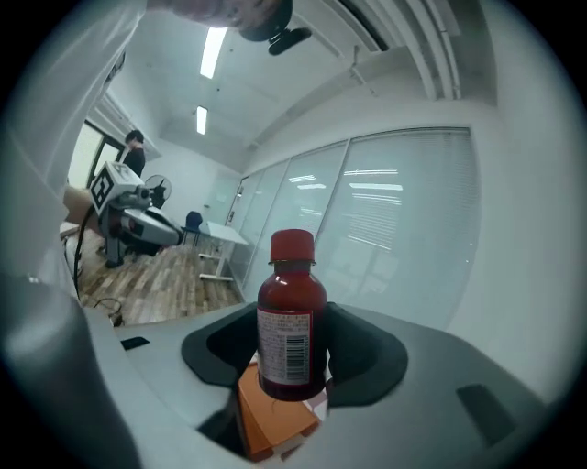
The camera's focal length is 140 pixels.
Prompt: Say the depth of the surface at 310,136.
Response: 1.80 m

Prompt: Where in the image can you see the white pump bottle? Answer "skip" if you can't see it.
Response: skip

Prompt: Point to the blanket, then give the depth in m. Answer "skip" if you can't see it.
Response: skip

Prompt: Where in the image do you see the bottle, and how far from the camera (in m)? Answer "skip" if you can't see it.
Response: 292,315, 0.07 m

